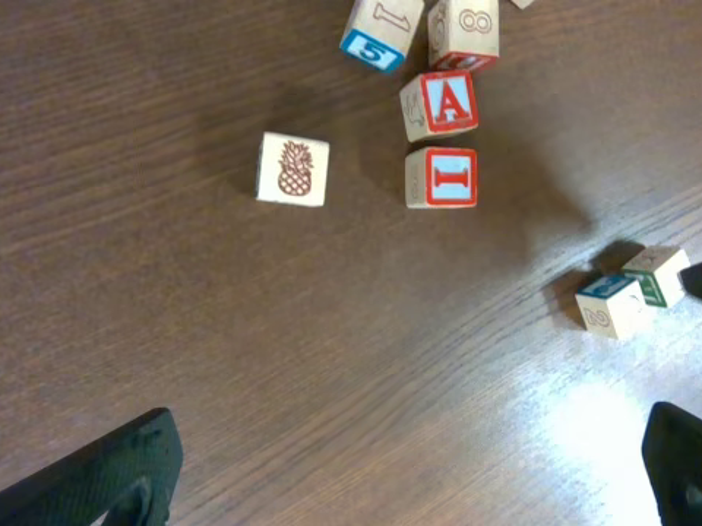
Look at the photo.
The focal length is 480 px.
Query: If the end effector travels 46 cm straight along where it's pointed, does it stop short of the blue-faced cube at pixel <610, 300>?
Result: no
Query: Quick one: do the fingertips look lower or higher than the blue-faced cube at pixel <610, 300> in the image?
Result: lower
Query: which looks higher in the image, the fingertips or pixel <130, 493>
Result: the fingertips
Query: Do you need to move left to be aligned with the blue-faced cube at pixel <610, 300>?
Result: no
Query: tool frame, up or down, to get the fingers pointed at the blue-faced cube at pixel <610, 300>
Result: down
